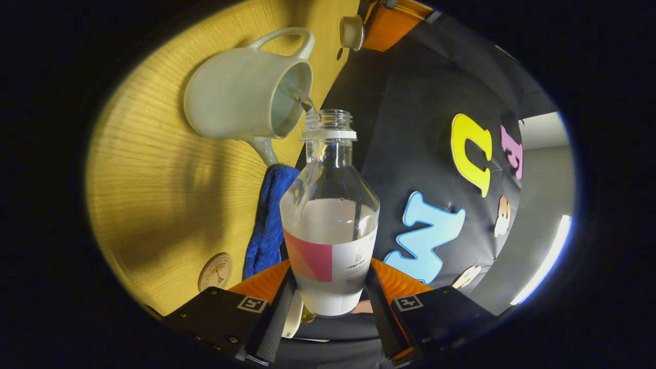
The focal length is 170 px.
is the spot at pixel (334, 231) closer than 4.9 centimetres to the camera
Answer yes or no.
No
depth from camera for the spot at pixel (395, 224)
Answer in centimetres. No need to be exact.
47 centimetres
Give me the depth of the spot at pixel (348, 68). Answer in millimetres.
455 millimetres
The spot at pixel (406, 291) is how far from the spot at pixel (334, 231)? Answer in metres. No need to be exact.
0.07 metres
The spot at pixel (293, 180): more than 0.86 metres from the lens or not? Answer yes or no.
No
